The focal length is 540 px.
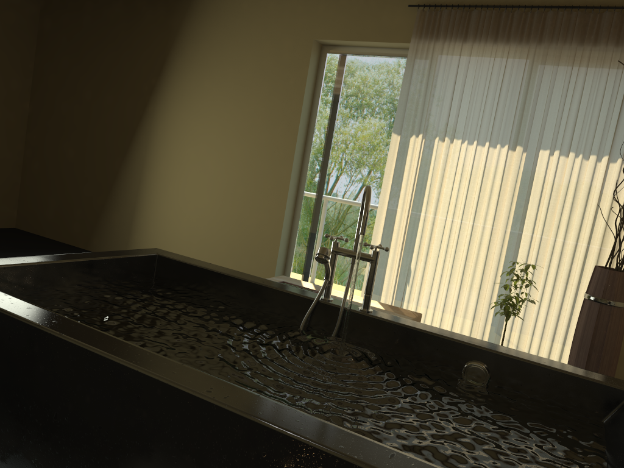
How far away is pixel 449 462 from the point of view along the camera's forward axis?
3.94ft

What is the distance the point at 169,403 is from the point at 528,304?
10.4 ft

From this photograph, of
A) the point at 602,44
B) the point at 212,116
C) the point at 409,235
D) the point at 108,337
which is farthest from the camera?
the point at 212,116

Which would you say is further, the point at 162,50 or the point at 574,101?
the point at 162,50

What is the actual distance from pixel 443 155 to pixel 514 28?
3.21ft

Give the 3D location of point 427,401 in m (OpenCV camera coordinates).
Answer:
(0.33, 0.50, 1.53)

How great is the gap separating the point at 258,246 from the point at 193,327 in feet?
9.75

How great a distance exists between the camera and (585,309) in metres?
2.94

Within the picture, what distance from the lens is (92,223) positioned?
575cm

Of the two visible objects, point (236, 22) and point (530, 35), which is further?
point (236, 22)

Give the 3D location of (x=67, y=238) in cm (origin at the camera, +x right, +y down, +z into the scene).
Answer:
(-268, 14, 593)

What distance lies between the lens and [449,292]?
3.97 metres

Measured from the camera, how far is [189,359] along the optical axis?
154 centimetres

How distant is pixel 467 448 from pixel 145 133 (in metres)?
4.80

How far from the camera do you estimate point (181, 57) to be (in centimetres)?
517

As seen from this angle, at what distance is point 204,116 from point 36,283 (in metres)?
3.39

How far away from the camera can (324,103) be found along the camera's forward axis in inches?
184

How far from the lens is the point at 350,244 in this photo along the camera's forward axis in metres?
4.57

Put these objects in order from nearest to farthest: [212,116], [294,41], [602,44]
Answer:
[602,44], [294,41], [212,116]

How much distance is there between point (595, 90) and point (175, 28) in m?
3.73

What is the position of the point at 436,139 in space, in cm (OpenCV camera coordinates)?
(93, -64, 402)

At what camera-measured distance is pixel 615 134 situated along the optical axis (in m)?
3.48

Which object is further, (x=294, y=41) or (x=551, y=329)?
(x=294, y=41)
